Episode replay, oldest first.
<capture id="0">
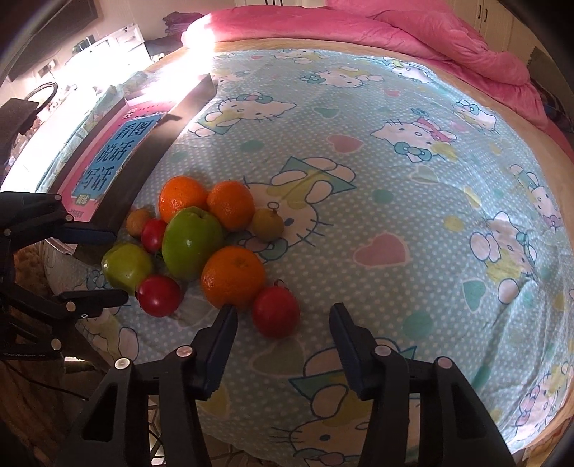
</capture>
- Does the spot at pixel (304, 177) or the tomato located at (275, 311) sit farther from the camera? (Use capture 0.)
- the spot at pixel (304, 177)
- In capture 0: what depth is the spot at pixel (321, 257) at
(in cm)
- ~14.5cm
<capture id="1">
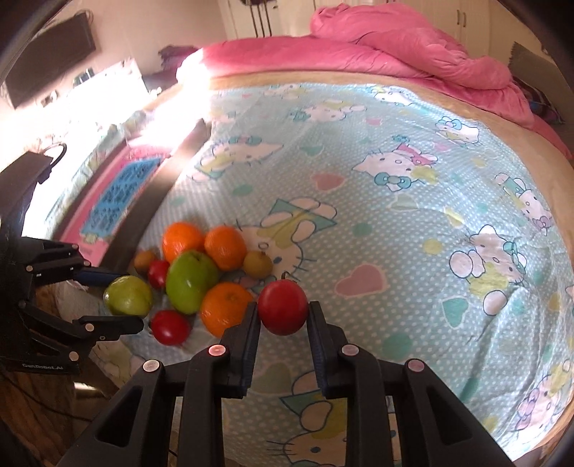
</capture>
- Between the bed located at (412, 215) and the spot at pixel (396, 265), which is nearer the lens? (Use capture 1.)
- the spot at pixel (396, 265)
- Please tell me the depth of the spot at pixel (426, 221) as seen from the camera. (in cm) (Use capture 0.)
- ~14.4cm
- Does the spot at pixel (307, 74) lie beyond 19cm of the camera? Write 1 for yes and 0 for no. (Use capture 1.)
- 1
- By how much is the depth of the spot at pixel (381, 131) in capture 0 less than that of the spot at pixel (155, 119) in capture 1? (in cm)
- 23.4cm
